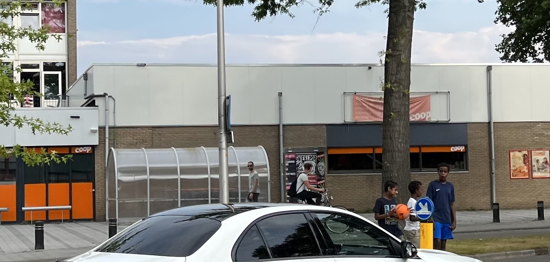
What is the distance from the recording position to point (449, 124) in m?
39.3

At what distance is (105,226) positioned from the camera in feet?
106

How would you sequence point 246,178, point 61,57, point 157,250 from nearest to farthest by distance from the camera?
point 157,250 < point 246,178 < point 61,57

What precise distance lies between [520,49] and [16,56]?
26392 millimetres

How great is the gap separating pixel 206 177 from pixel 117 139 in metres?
4.61

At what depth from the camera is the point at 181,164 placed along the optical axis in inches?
1276

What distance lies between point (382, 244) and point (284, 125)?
29.0 metres

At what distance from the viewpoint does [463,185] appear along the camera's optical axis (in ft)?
128

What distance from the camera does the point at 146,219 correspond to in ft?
26.4

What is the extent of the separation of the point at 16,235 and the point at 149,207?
4805mm

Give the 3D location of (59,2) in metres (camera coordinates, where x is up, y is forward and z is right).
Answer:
(6.00, 46.57, -10.06)

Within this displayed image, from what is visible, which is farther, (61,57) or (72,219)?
(61,57)

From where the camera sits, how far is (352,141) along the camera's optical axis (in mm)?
37937

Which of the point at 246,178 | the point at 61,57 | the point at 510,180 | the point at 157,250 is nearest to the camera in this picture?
the point at 157,250

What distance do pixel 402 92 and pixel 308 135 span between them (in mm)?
17436

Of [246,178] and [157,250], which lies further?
[246,178]

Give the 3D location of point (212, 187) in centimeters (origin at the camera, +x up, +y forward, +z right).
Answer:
(-186, 3289, -208)

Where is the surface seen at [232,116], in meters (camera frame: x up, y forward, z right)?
(0.54, 36.99, -1.58)

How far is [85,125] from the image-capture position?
3516 centimetres

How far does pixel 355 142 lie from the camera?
37.9 m

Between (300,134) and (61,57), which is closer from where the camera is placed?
(300,134)

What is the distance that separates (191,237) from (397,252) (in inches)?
75.2

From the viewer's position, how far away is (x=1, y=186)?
3522 cm
